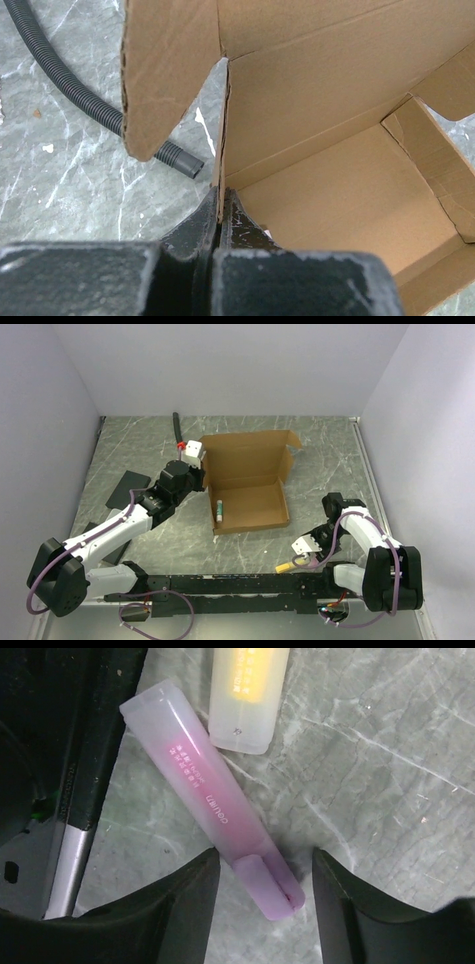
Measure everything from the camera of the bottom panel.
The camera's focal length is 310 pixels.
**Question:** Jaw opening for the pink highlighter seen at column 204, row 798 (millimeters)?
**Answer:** 22

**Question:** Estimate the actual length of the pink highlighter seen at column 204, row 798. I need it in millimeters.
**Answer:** 113

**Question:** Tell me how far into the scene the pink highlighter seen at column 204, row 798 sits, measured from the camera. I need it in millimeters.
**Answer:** 122

